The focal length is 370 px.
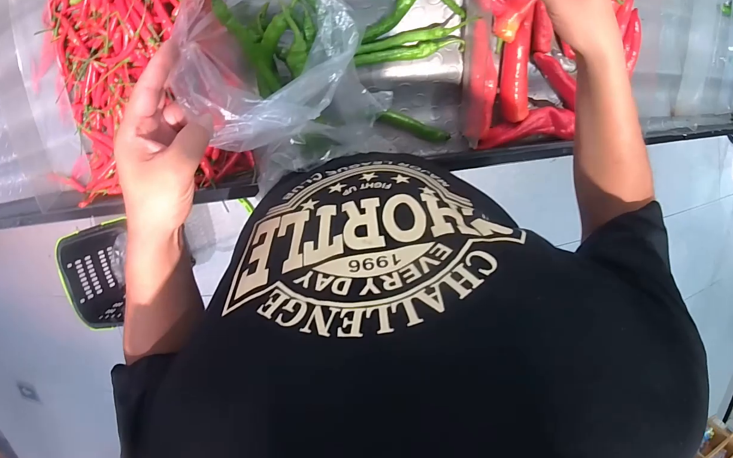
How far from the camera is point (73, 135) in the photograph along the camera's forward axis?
1.421ft

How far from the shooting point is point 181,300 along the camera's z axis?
1.102 ft

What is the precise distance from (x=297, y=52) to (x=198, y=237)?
1221 millimetres

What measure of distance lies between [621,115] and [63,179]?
81.8 centimetres

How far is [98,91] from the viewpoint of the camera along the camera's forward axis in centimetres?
39.3

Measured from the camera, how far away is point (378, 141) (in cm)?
52.1

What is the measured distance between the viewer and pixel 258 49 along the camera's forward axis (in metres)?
0.365

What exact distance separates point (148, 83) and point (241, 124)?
8.6 centimetres

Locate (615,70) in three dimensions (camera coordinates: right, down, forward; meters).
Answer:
(0.226, -0.135, 0.254)

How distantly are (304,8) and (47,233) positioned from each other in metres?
1.791

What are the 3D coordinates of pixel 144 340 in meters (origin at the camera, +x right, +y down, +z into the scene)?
(-0.226, 0.121, 0.318)

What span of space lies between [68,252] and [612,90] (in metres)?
1.549

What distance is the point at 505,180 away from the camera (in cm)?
158.0

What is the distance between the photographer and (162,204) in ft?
0.819

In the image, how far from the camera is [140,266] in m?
0.280

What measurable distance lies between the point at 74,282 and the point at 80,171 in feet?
2.891

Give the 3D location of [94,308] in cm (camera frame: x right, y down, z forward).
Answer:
(-103.0, 34.1, 110.9)

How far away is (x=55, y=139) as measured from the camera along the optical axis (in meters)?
0.442
